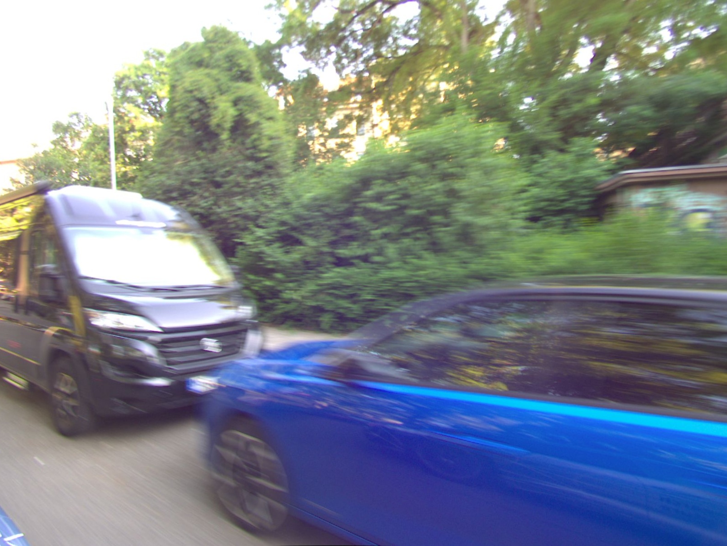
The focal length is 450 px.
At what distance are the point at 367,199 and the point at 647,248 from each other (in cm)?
477

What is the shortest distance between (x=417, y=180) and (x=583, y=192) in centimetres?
482

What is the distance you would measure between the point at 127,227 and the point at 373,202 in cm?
518

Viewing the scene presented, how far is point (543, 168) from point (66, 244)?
1203 centimetres

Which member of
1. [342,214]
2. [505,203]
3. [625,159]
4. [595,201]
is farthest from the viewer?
[625,159]

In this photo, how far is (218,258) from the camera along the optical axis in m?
5.63

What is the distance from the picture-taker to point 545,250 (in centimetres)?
735

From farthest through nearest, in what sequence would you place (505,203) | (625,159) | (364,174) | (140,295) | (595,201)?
(625,159), (595,201), (364,174), (505,203), (140,295)

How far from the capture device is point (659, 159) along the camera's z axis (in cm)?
1851

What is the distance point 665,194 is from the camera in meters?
10.4

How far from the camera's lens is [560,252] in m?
6.80

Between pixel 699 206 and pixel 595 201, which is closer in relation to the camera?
pixel 699 206

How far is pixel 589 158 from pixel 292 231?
831cm

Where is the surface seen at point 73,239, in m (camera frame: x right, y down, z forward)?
(-3.03, -0.35, 4.56)

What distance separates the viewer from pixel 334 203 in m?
10.6

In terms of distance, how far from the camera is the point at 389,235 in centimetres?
954

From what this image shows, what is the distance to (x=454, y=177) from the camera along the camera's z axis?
30.9 feet

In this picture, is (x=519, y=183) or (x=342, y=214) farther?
(x=342, y=214)

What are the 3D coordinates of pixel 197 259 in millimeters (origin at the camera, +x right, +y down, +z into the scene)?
(-2110, -167, 5647)

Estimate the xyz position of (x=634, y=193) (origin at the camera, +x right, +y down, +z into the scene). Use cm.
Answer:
(605, -173, 1054)

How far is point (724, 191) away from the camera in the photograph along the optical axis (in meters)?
10.3

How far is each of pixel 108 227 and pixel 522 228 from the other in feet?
21.0

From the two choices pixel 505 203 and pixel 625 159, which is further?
pixel 625 159
